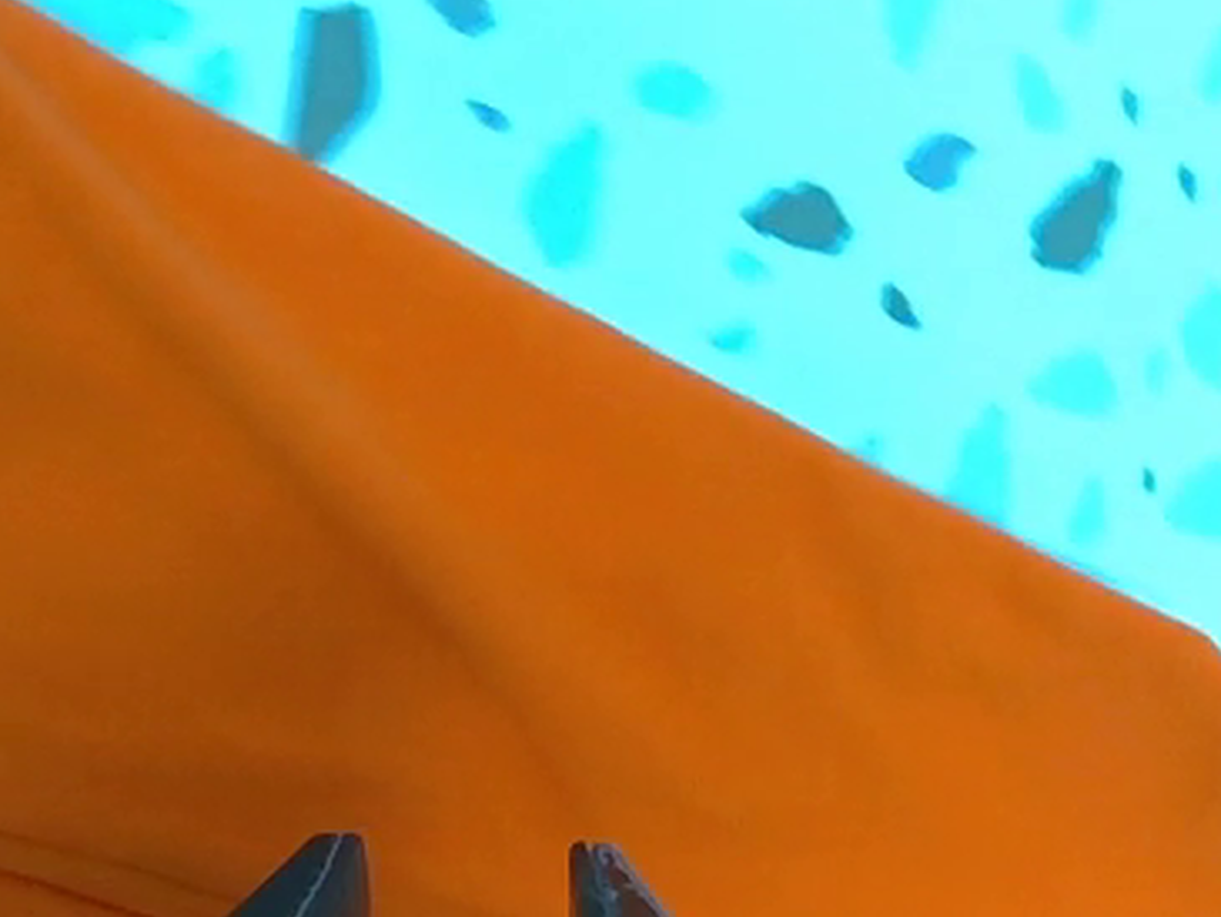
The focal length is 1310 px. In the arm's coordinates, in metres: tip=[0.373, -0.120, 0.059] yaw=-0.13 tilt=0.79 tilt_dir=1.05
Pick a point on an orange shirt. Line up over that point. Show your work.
Orange shirt: at (5, 510)
Going straight down, the gripper lands at: (362, 784)
Gap right in the picture ~ -0.047 m
Gap up in the picture ~ 0.039 m
Picture right, in the arm's axes = (cos(yaw), sin(yaw)) = (cos(-0.13), sin(-0.13)) = (0.992, -0.130)
Picture up, in the arm's axes = (-sin(yaw), cos(yaw)) = (0.130, 0.992)
Move = gap right * picture right + gap up * picture up = -0.047 * (0.992, -0.130) + 0.039 * (0.130, 0.992) = (-0.042, 0.045) m
Goal = tip + move = (0.373, -0.120) + (-0.042, 0.045) = (0.331, -0.075) m
Length of the move = sqrt((-0.042)**2 + 0.045**2) = 0.062 m
Lined up to begin with (within 0.02 m)? 0.062 >= 0.02, so no
